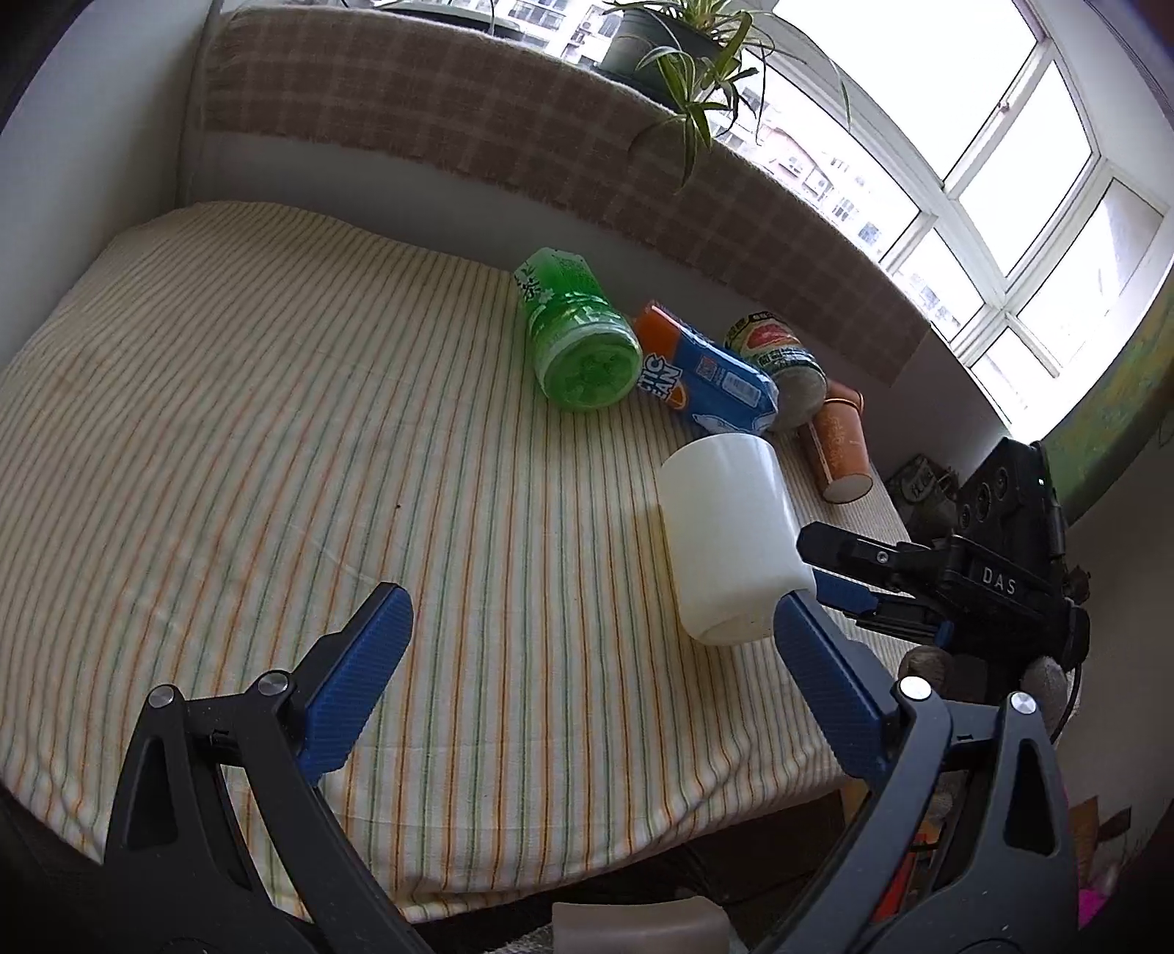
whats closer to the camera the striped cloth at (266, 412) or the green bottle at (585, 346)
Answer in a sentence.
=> In the depth comparison of the striped cloth at (266, 412) and the green bottle at (585, 346), the closer one is the striped cloth.
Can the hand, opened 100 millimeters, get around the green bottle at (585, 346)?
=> yep
